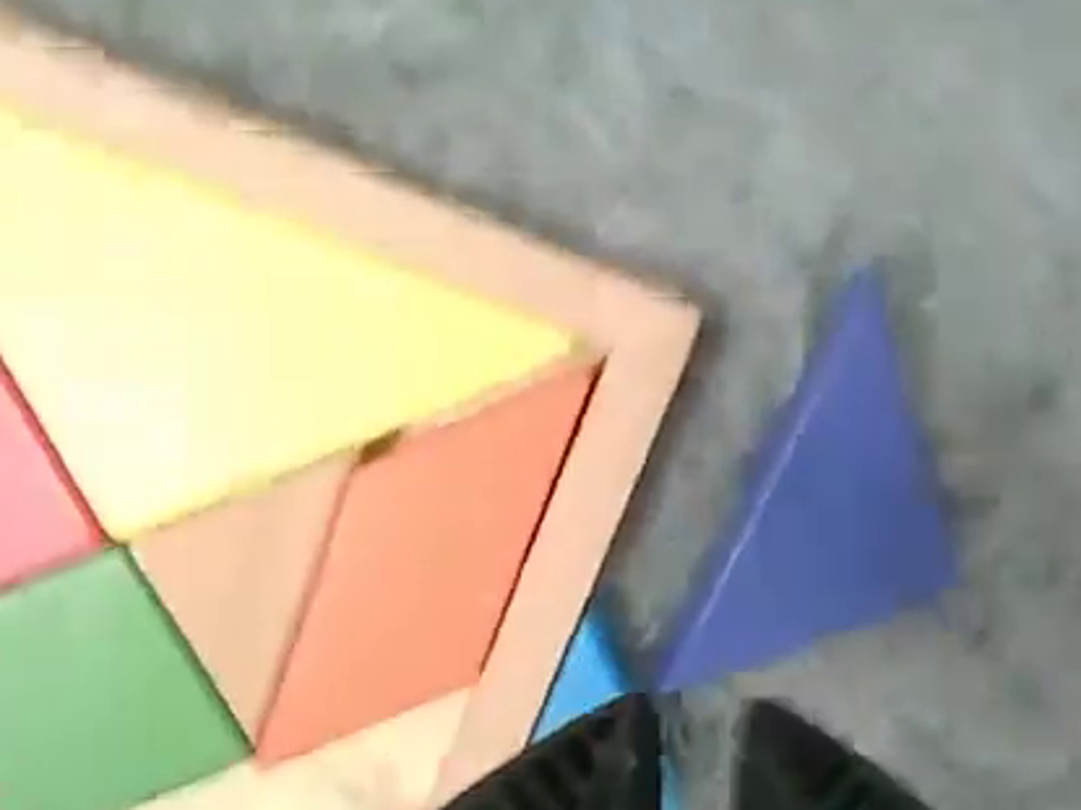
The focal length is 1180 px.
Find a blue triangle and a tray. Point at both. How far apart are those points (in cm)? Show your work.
Blue triangle: at (821, 509), depth ≈ 17.5 cm
Tray: at (621, 444), depth ≈ 16.8 cm
Offset across the image ≈ 3.1 cm
Depth offset = 17.5 - 16.8 = 0.7 cm
Distance = √(offset across the image² + depth offset²) = √(3.1² + 0.7²) = 3.2 cm
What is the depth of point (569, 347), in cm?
16.5
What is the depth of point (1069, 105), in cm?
16.7
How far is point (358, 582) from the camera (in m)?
0.172
